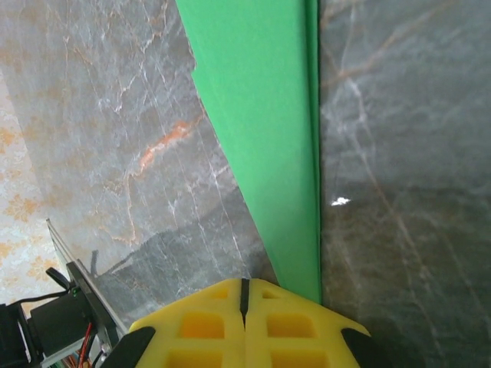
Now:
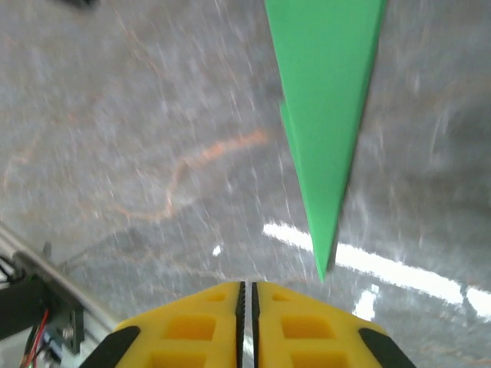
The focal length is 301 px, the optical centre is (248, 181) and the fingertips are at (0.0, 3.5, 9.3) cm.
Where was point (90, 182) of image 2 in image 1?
[83, 199]
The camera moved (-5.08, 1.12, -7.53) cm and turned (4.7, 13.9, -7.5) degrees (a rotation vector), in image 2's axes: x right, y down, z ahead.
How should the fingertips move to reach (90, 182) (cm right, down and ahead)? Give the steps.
Same point in image 1: (83, 199)
Lens distortion: small
With the camera's turn undone = (83, 199) rotated by (-4.7, -13.9, 7.5) degrees = (-33, 198)
Shift in x = -33 − 90 = -123 px
Pixels from centre = -33 − 248 = -281 px
Depth = (focal length × move right − pixels from centre × move ahead) ÷ shift = (301 × (-5.08) − (-281) × (-7.53)) ÷ (-123) = (-1529.08 − 2115.93) ÷ (-123) = -3645.01 ÷ (-123) = 29.6 cm
Right of the camera = (x − centre x) × depth ÷ focal length = (90 − 248) × 29.6 ÷ 301 = -15.5 cm
Down from the camera = (y − centre y) × depth ÷ focal length = (182 − 181) × 29.6 ÷ 301 = 0.1 cm
Offset = (right, down, depth) − fingertips = (-15.5, 0.1, 29.6) − (0.0, 3.5, 9.3) = (-15.5, -3.4, 20.3) cm
Is that point where the fingertips would close? no
